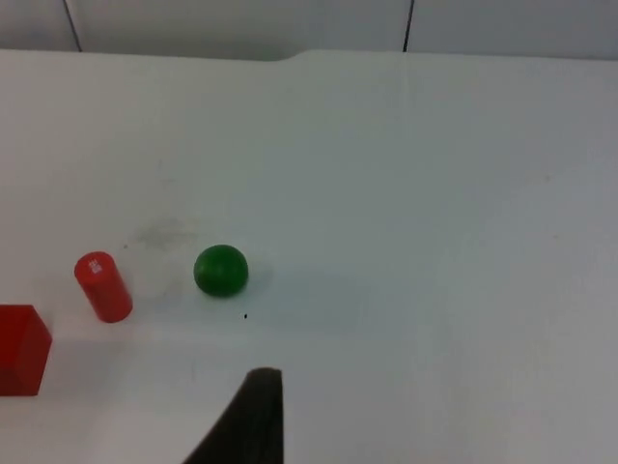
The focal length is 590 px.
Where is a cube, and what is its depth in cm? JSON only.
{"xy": [21, 351], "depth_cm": 40.8}
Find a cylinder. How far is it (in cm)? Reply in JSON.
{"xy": [102, 286], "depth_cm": 43.3}
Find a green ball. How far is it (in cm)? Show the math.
Position in the image: (220, 270)
Endpoints: (193, 271), (248, 271)
Size in the image = 248 - 193 = 55 px
Real size ≈ 4.4 cm
Depth = focal length * real size / size in the image = 590 * 4.4 / 55 = 47.2 cm
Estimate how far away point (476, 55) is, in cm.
72.3
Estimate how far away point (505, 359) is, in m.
0.463
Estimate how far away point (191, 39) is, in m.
0.729
